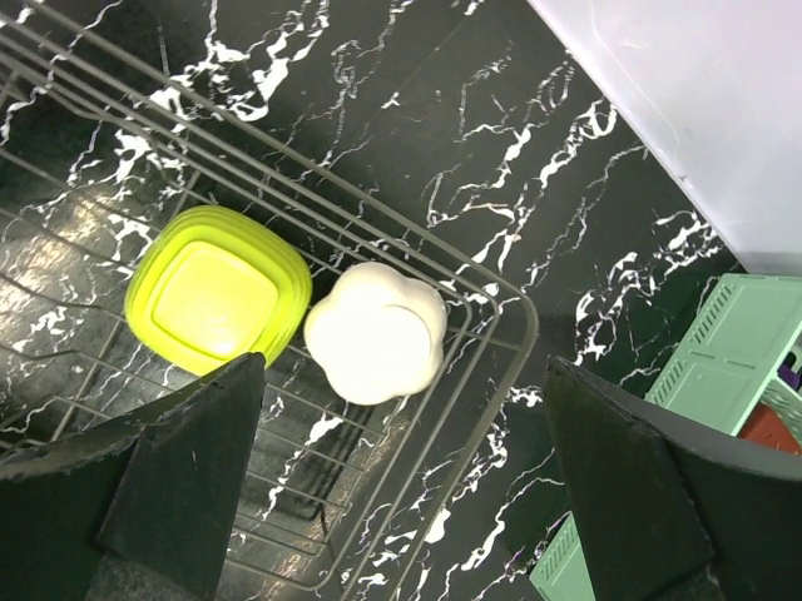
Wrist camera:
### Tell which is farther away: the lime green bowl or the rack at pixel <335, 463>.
The rack is farther.

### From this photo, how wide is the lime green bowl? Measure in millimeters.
96 millimetres

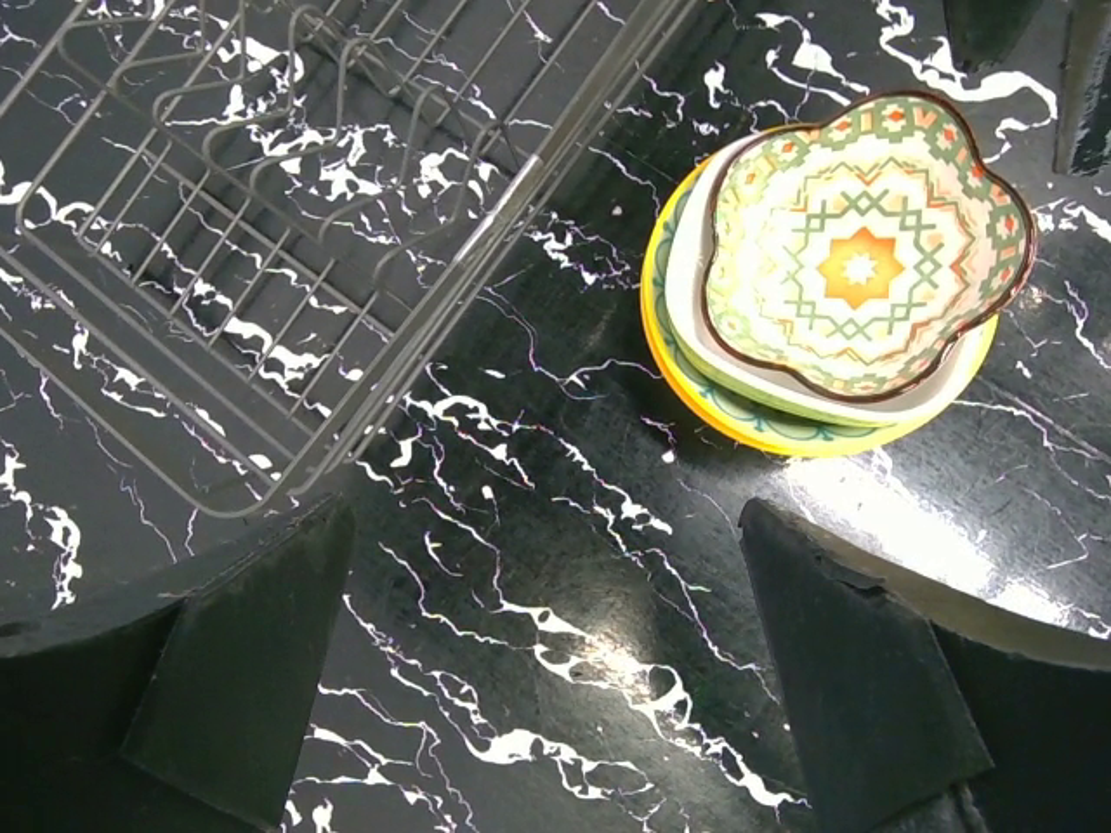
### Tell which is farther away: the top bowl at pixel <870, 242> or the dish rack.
The dish rack is farther.

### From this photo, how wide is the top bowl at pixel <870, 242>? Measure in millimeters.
102 millimetres

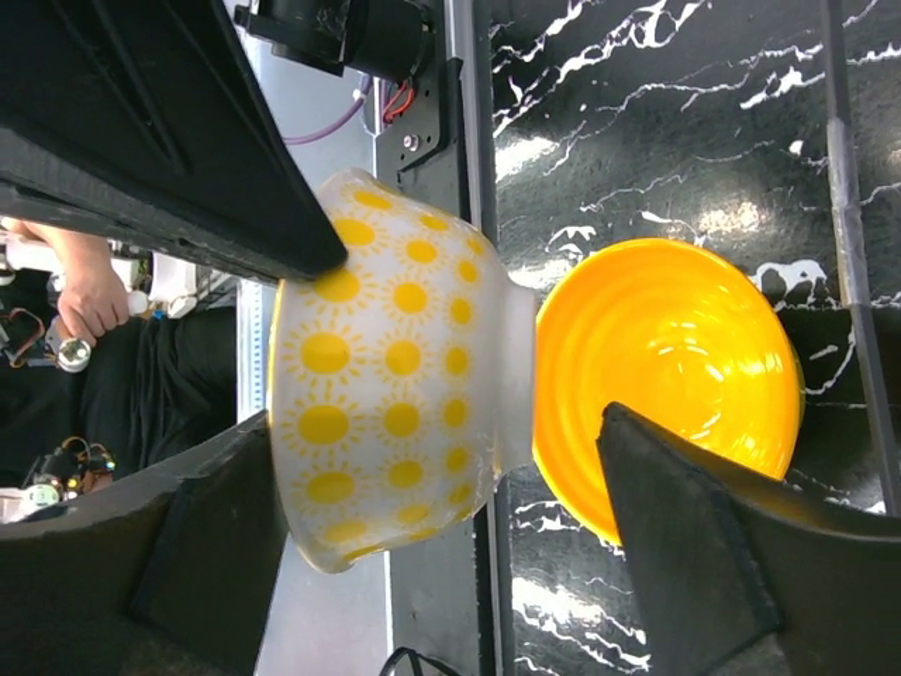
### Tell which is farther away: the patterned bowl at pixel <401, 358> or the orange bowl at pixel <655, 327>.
The orange bowl is farther.

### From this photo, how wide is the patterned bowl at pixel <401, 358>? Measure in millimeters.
62 millimetres

